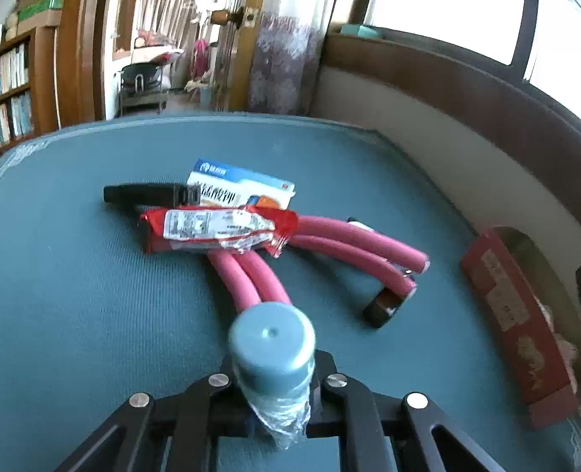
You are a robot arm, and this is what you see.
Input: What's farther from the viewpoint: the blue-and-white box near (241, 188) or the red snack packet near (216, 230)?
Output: The blue-and-white box
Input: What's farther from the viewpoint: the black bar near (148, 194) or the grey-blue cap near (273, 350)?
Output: The black bar
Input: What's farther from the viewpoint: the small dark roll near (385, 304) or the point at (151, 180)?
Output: The point at (151, 180)
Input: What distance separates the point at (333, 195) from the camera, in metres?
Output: Roughly 0.290 metres
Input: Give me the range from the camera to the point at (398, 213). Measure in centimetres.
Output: Roughly 30.1 centimetres
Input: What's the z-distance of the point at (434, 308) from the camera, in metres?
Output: Roughly 0.204 metres
